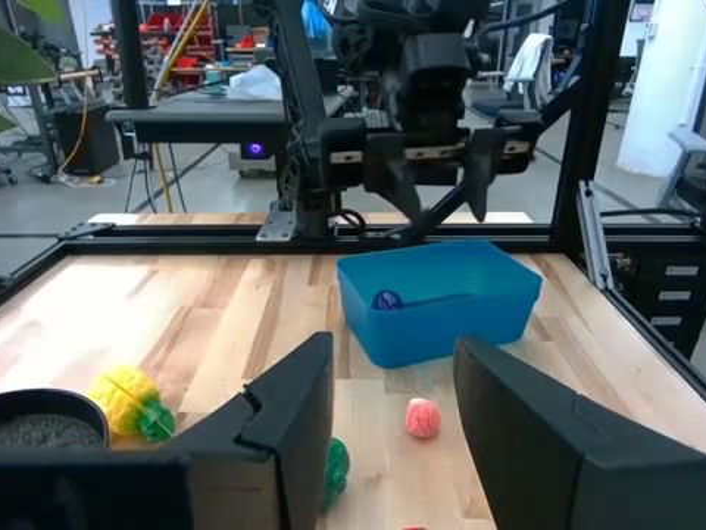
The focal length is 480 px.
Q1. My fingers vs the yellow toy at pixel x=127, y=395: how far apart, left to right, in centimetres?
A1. left 20.9

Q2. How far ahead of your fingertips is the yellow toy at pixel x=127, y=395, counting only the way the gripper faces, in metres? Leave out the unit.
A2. 0.258

